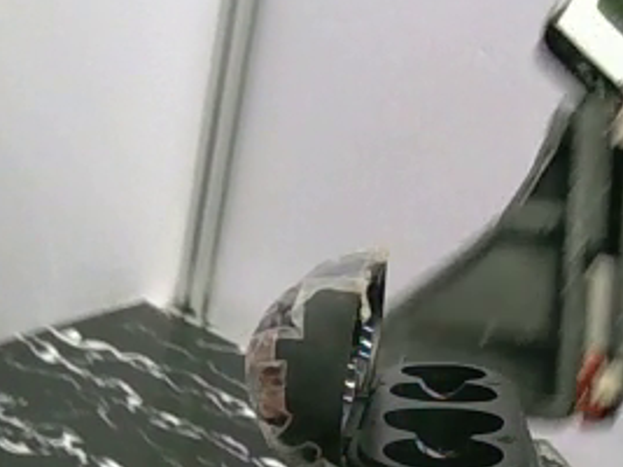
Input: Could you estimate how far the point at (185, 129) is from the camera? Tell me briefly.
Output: 962 mm.
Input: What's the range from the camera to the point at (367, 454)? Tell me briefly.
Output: Roughly 112 mm from the viewpoint.
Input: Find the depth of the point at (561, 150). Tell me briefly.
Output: Roughly 284 mm.
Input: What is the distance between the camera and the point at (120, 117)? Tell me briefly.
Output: It's about 880 mm away.
